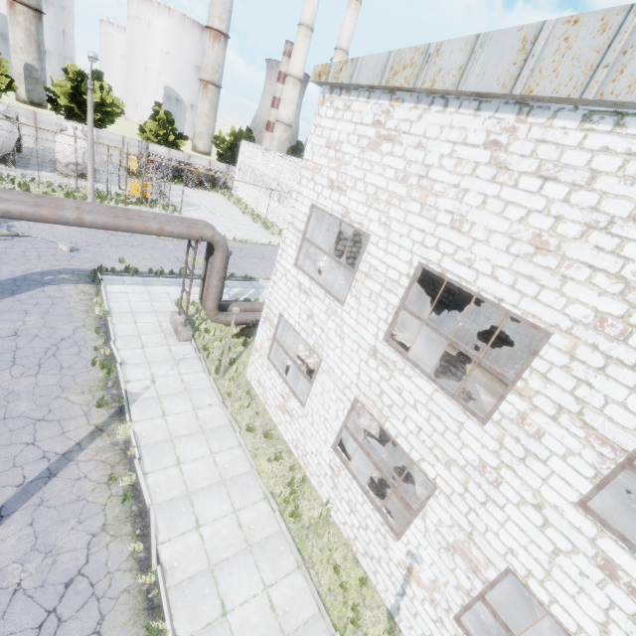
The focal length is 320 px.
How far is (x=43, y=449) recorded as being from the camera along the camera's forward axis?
8789 mm

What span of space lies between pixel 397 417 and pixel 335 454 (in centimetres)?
288

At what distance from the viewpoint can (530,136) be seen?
527 cm

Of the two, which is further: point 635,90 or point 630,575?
point 630,575

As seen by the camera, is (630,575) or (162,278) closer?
(630,575)

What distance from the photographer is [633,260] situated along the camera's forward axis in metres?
4.36

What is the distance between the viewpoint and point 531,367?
537 centimetres

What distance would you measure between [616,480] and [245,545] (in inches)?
368

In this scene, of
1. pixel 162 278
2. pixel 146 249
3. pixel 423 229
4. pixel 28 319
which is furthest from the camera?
pixel 146 249

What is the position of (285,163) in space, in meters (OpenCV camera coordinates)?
(-3.90, -18.66, 38.41)

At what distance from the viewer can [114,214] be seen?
430 inches

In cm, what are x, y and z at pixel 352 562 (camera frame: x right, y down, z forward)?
(94, 671, 871)

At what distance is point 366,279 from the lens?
825 centimetres

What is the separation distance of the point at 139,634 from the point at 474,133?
1175 centimetres

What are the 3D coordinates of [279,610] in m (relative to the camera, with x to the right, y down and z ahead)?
(-0.88, 6.76, 7.34)

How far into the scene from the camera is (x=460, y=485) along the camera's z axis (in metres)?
6.42

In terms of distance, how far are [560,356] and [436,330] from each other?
2.20 m

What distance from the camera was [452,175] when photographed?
6336mm

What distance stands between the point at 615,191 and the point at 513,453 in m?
4.41

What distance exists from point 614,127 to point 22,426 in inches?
579

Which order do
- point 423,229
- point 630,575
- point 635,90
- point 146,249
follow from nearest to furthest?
point 635,90, point 630,575, point 423,229, point 146,249

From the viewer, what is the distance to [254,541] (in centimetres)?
844

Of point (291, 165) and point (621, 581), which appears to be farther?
point (291, 165)
